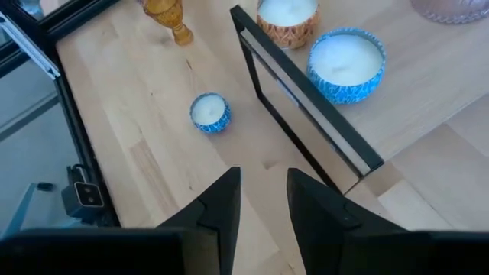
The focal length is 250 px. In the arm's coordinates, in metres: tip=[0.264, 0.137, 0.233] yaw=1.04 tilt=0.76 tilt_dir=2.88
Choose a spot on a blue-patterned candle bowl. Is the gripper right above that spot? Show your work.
Blue-patterned candle bowl: at (341, 94)
Where the gripper would land: (296, 214)
Error right in the image ≈ 0.050 m
Error up in the image ≈ 0.080 m
Image right, in the arm's axes = (cos(yaw), sin(yaw)) = (cos(1.04), sin(1.04)) = (0.506, 0.862)
Image up, in the arm's axes = (-sin(yaw), cos(yaw)) = (-0.862, 0.506)
Move = error right × image right + error up × image up = 0.050 × (0.506, 0.862) + 0.080 × (-0.862, 0.506) = (-0.044, 0.084) m
Target = tip + move = (0.264, 0.137) + (-0.044, 0.084) = (0.220, 0.221) m
Length of the move = √((-0.044)² + 0.084²) = 0.095 m
Lined up (within 0.02 m)? 0.095 ≥ 0.02, so no
